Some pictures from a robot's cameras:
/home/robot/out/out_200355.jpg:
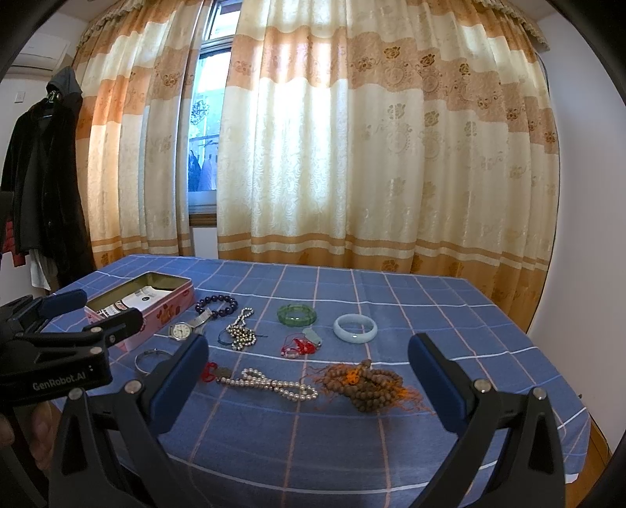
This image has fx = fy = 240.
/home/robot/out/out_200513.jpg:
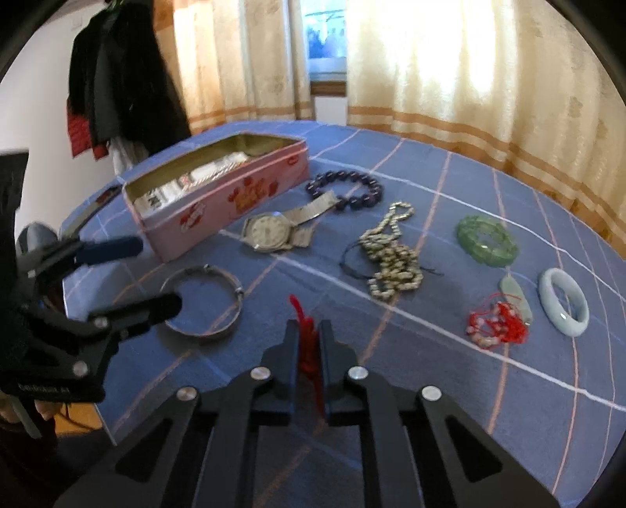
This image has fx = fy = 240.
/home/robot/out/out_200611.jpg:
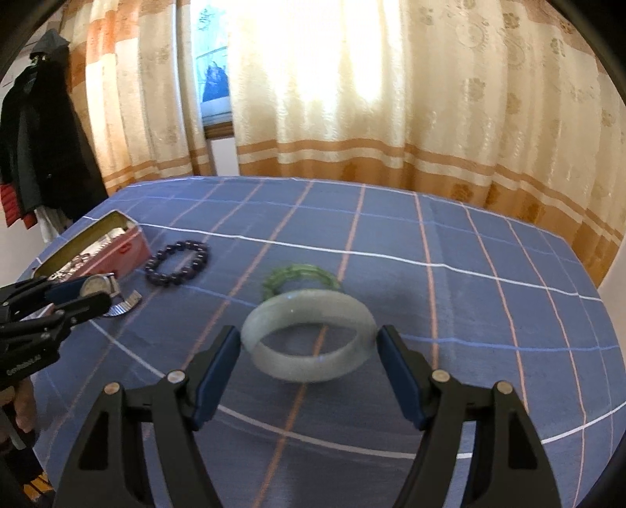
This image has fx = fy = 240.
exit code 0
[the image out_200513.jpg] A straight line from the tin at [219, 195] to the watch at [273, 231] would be 6cm long.
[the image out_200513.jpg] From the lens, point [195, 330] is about 14cm away.
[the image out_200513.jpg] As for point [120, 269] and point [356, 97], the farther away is point [356, 97].
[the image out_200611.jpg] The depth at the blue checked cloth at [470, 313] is 18cm.
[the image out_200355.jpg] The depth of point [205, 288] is 51cm.
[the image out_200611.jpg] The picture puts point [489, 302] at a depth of 18cm.
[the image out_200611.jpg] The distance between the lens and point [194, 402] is 6cm.
